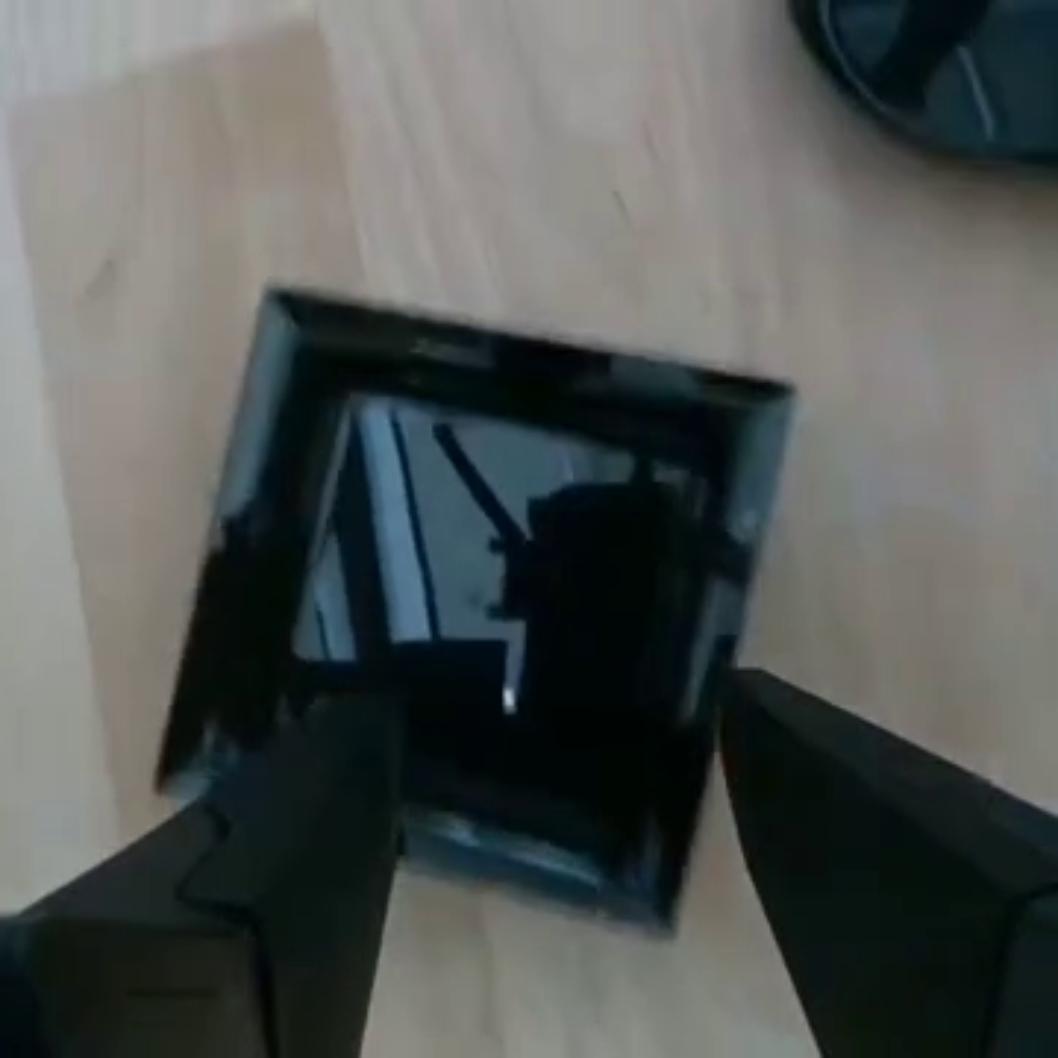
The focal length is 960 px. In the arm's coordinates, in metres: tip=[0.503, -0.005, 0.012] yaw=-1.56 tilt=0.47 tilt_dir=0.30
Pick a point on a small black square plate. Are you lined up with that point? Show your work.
Small black square plate: pixel (486, 574)
Where the gripper would land: (554, 701)
Error right in the picture: about -0.008 m
Error up in the picture: about 0.016 m
Picture right, in the arm's axes = (cos(yaw), sin(yaw)) = (cos(-1.56), sin(-1.56)) = (0.011, -1.000)
Picture up, in the arm's axes = (-sin(yaw), cos(yaw)) = (1.000, 0.011)
Move = error right * picture right + error up * picture up = -0.008 * (0.011, -1.000) + 0.016 * (1.000, 0.011) = (0.016, 0.008) m
Target = tip + move = (0.503, -0.005) + (0.016, 0.008) = (0.519, 0.003) m
Length of the move = sqrt(0.016^2 + 0.008^2) = 0.018 m
Lined up (within 0.02 m)? 0.018 < 0.02, so yes
